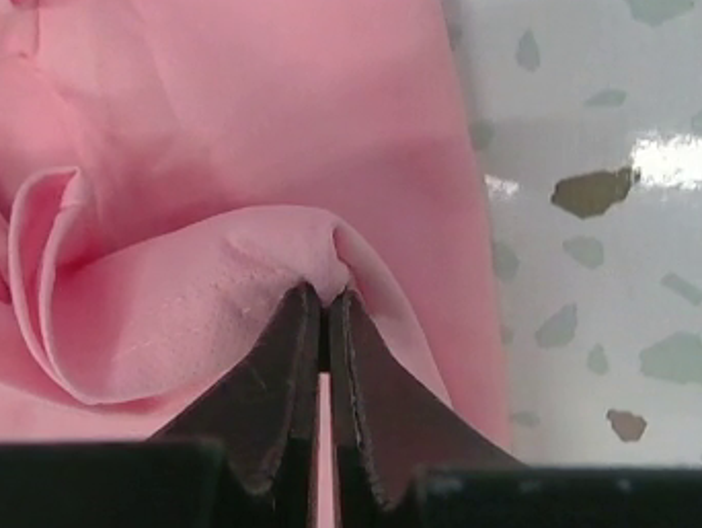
**Camera-to-spot at 374,25 range? (in inches)**
About 6.6 inches from the camera.

**Please report the distance between the lens and the cloth at pixel 173,116. (in inches)**
Close to 7.2 inches.

**How far from the camera would you say the spot at 310,107 is? (in inches)**
6.9 inches or so.

**For this image, determine the depth of the spot at 302,72. (in inches)**
6.8 inches.

